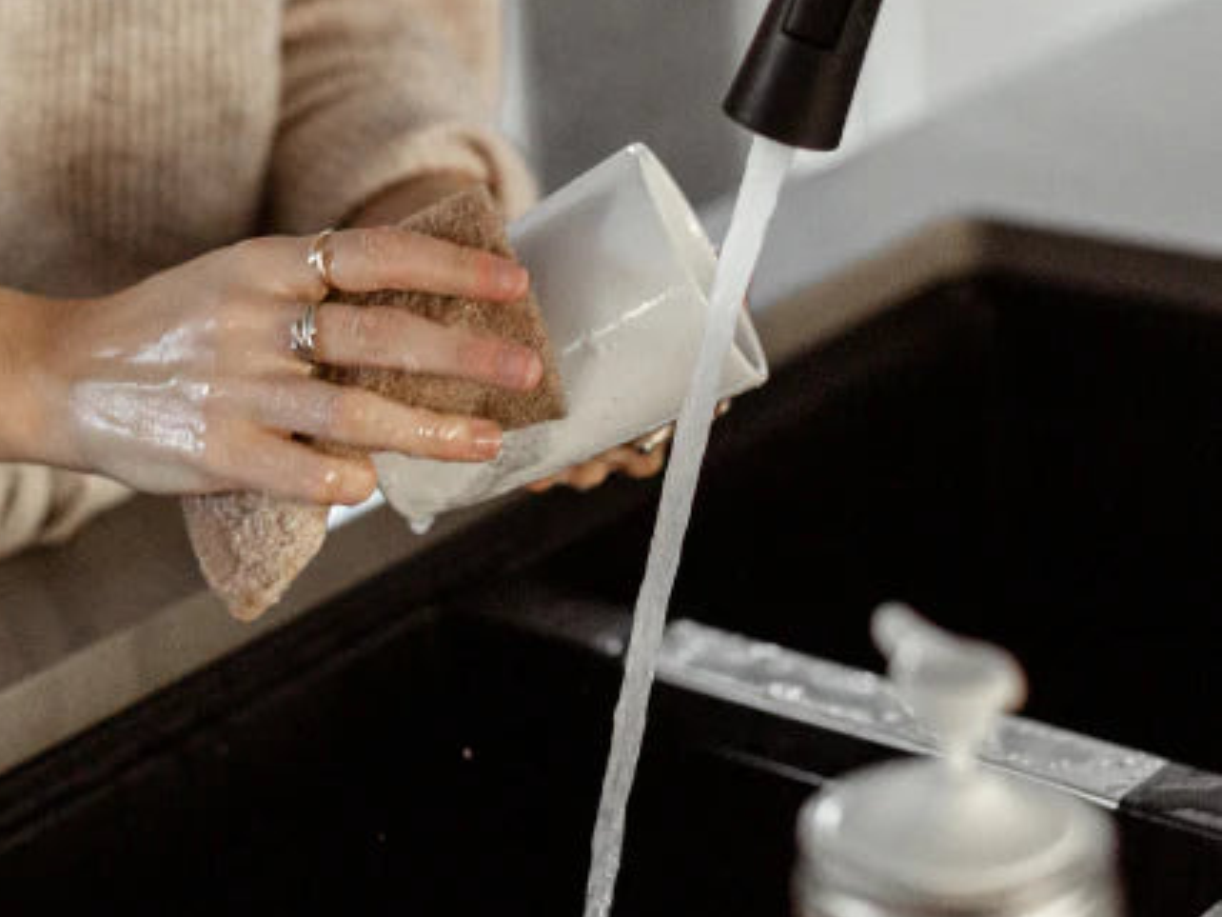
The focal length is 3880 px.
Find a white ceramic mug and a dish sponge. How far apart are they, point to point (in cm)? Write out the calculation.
White ceramic mug: pixel (598, 329), depth ≈ 124.3 cm
Dish sponge: pixel (298, 532), depth ≈ 125.8 cm
Offset across the image ≈ 11.7 cm
Depth offset = 125.8 - 124.3 = 1.5 cm
Total distance = √(offset across the image² + depth offset²) = √(11.7² + 1.5²) = 11.8 cm
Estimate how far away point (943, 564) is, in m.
1.714
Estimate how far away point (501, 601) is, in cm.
146.4
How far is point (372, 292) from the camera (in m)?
1.245
